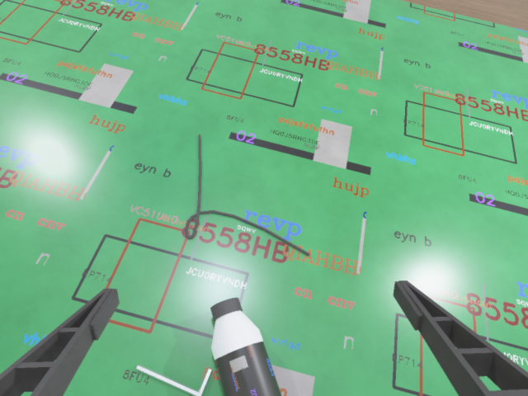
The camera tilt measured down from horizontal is 60°.
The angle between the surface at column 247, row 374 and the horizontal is 2°.
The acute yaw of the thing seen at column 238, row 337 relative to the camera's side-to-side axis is 70°.
